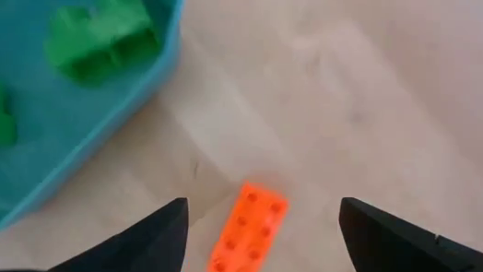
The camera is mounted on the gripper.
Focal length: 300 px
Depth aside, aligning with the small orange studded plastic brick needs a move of three millimetres left and fifty-four millimetres down.
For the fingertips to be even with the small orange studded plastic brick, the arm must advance sixty-four millimetres.
